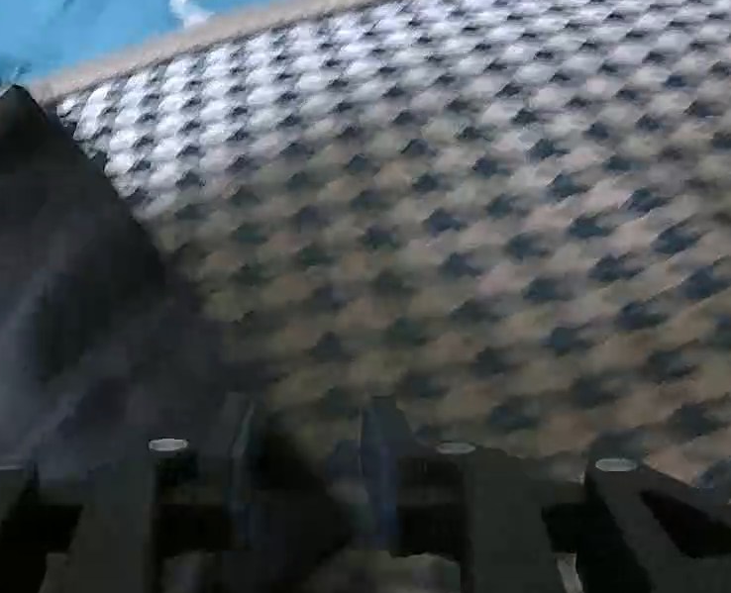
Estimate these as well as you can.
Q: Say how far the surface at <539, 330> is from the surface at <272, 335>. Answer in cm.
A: about 9.2 cm
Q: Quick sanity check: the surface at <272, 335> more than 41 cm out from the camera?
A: no
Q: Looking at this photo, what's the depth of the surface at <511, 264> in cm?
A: about 26.1 cm
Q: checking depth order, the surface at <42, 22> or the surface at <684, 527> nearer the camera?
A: the surface at <684, 527>
